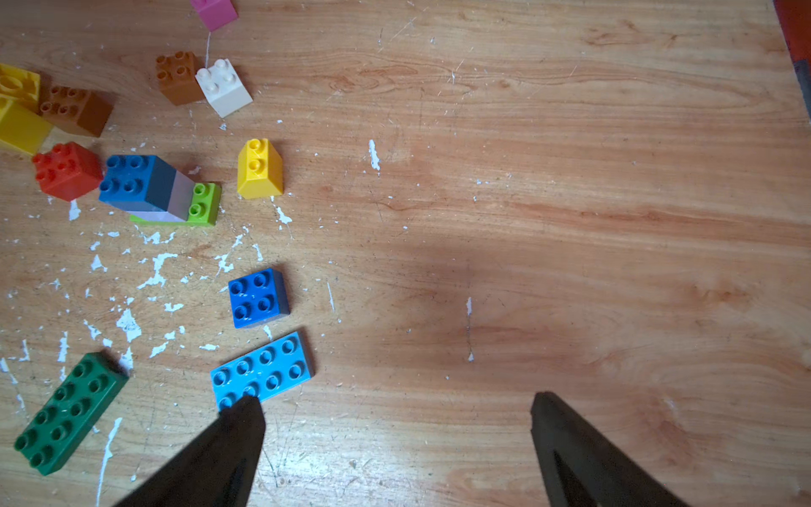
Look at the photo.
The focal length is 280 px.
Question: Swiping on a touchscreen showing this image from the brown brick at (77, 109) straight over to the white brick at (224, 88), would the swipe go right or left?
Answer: right

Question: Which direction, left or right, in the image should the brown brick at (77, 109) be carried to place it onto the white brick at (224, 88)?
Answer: right

